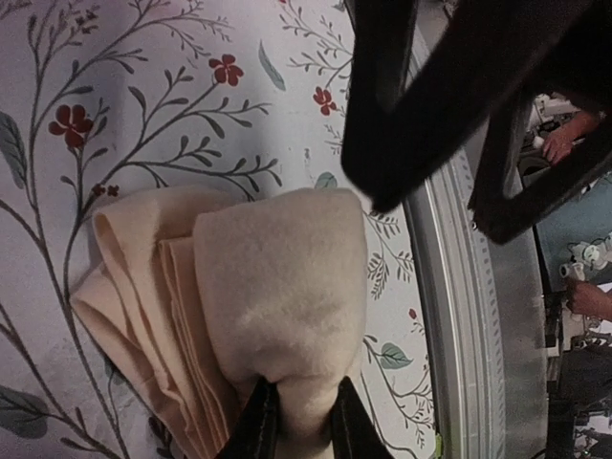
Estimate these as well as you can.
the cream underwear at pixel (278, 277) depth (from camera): 76 mm.
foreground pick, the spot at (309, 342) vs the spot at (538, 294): The spot at (309, 342).
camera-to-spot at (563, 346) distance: 692 mm.
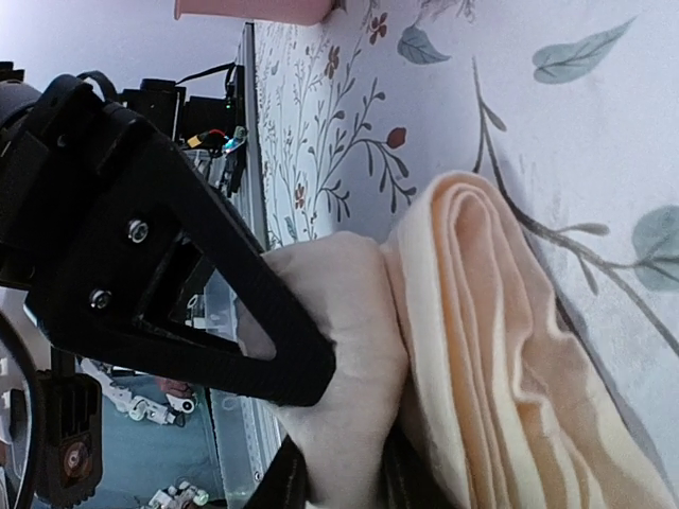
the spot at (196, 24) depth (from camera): 486 mm.
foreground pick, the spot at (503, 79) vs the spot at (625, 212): The spot at (625, 212).
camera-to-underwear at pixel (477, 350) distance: 69 mm.
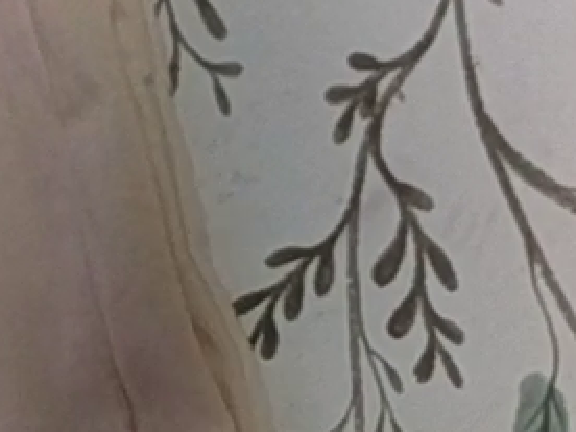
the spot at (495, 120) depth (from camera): 98 mm.
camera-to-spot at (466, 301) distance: 97 mm.
